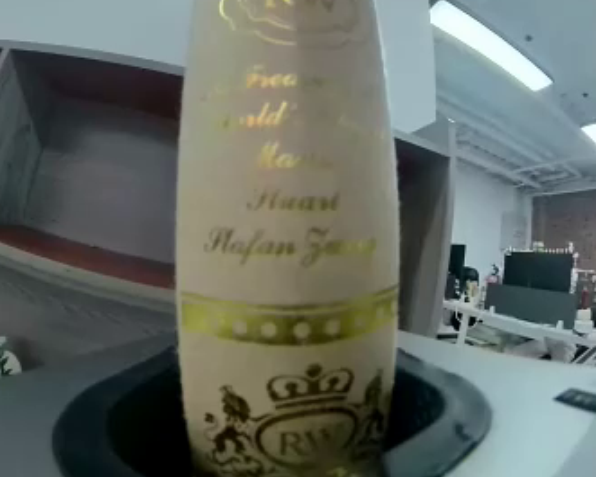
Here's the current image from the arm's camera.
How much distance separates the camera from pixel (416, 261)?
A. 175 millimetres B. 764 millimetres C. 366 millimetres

C. 366 millimetres

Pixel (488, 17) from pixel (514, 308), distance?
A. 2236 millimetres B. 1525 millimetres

A. 2236 millimetres

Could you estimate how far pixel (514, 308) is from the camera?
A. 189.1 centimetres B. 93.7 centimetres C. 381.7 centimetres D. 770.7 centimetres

A. 189.1 centimetres

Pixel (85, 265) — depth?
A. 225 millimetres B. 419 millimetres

A. 225 millimetres

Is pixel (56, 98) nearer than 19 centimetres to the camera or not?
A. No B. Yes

A. No

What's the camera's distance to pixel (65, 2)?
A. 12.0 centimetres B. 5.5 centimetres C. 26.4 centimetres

C. 26.4 centimetres

